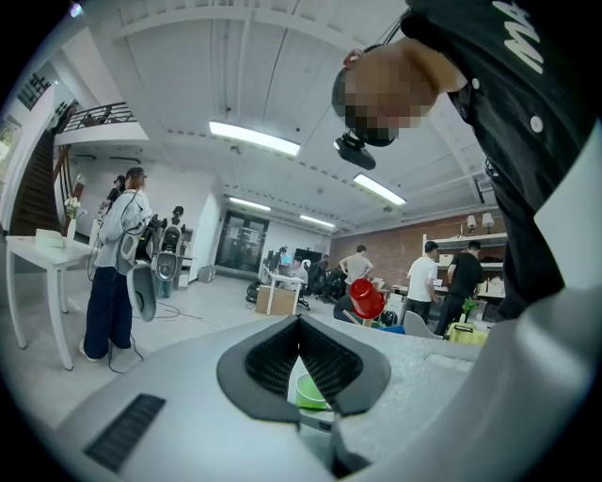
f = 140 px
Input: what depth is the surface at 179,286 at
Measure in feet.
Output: 7.7 ft
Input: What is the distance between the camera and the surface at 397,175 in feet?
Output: 7.2 ft
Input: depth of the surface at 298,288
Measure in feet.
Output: 9.0 ft
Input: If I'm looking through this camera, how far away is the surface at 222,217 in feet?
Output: 17.2 ft
